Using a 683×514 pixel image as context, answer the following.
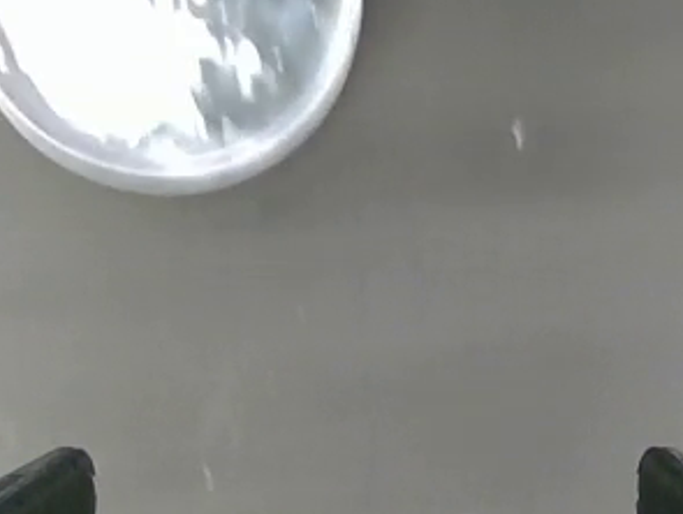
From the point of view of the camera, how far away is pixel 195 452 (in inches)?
9.25

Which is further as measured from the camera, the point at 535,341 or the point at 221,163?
the point at 535,341

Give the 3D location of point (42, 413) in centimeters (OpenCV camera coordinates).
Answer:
(-7.4, 3.9, 22.7)

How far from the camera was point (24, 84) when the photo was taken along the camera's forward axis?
0.683ft

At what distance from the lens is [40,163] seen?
0.214 m

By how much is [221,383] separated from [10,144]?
75 mm

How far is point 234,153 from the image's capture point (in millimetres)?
217

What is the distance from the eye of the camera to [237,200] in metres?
0.222

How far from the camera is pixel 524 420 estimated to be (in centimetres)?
24.4

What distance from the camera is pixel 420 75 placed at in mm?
220

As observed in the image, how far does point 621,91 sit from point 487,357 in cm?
7.5

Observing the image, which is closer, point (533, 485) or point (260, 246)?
point (260, 246)

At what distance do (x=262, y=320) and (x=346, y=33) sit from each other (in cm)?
7.2

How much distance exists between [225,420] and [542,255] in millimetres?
92

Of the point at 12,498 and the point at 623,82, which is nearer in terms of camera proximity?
the point at 12,498

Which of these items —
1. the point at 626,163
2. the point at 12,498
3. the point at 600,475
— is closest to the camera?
the point at 12,498

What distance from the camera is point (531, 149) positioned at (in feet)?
0.746

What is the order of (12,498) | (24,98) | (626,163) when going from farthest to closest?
(626,163) → (24,98) → (12,498)

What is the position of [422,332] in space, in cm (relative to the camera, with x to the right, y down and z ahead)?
(2.1, 2.0, 23.5)

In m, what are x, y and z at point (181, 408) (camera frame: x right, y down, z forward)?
(-0.041, 0.039, 0.232)

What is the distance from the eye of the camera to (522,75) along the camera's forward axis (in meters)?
0.223

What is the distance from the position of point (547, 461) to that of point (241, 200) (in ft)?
0.364
